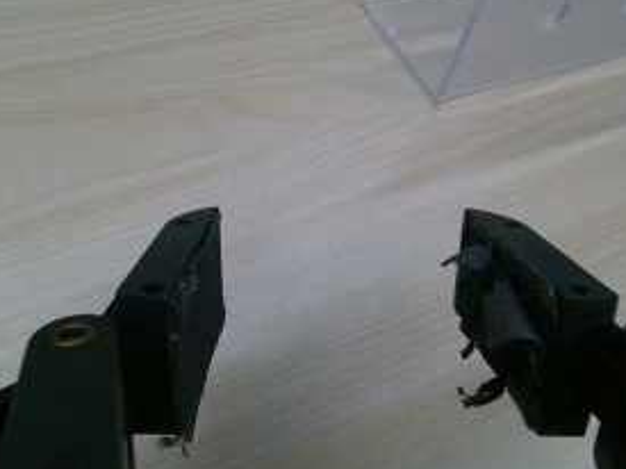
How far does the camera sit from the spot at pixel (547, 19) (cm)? approx. 16.5cm
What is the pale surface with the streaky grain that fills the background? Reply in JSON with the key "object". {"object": "wood-grain tabletop"}
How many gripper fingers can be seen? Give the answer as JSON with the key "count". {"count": 2}
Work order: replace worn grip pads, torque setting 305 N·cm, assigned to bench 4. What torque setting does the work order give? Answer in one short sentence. The work order gives a torque setting of 305 N·cm.
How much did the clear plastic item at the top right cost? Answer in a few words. Can't tell from the photo.
